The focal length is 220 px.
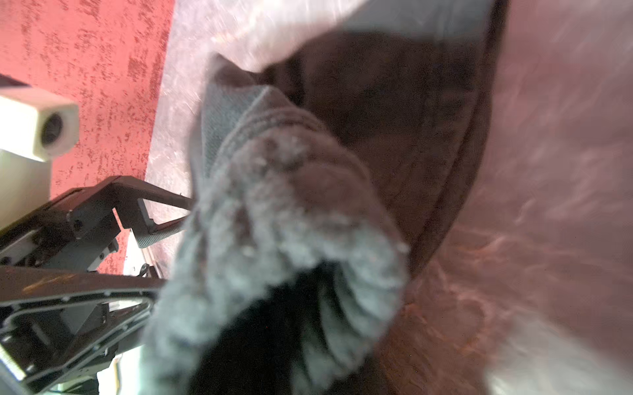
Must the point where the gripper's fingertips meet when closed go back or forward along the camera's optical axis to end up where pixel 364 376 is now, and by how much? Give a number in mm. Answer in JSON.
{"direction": "back", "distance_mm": 35}

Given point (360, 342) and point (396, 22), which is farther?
point (396, 22)

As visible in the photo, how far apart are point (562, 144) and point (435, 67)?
0.212ft

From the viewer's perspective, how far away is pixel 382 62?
0.135 meters

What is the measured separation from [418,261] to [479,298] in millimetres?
30

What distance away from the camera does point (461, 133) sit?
0.114m

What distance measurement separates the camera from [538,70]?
9.9 centimetres

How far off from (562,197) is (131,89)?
666 millimetres

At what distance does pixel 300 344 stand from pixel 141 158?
65.1 cm

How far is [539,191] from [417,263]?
0.063m

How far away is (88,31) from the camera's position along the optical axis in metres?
0.408

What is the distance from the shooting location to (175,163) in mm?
395

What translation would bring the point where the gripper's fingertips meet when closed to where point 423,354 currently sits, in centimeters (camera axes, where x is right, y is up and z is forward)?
(6.4, -3.6, 3.2)

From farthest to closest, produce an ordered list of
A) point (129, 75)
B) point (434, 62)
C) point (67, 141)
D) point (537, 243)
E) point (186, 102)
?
point (129, 75) > point (186, 102) > point (67, 141) > point (434, 62) > point (537, 243)

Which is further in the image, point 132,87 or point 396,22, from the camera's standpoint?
point 132,87

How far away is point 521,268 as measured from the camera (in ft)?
0.331

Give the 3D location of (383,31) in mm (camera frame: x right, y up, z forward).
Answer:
(44, 92, 136)

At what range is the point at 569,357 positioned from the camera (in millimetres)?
91

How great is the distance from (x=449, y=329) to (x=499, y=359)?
0.069 feet

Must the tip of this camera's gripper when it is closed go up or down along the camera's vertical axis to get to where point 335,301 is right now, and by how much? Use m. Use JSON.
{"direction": "up", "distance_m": 0.020}

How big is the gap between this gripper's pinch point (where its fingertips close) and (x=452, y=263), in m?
0.081

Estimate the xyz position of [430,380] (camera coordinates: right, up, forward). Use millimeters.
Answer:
(66, -98, 123)

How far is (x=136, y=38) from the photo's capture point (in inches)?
17.83

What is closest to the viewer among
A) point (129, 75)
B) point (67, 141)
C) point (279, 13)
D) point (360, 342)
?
point (360, 342)

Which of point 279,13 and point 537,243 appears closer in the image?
point 537,243

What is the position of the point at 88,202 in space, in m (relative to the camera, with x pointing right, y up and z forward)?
(-0.169, -0.008, 0.167)

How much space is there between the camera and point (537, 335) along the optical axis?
3.82 inches
